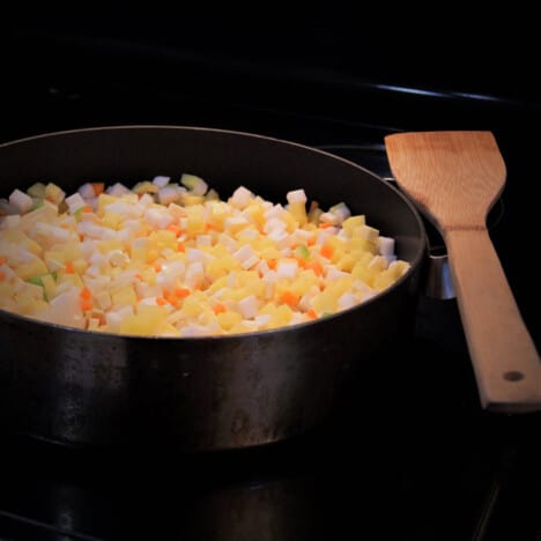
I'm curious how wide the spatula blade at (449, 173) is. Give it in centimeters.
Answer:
Probably around 6.8 cm.
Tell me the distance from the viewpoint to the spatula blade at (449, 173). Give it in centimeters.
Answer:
Estimated at 78.3 cm.
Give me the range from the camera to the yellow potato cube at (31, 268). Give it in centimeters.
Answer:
Estimated at 73.4 cm.
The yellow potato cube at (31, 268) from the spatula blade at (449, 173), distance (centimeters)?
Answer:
Just about 23.0 cm.
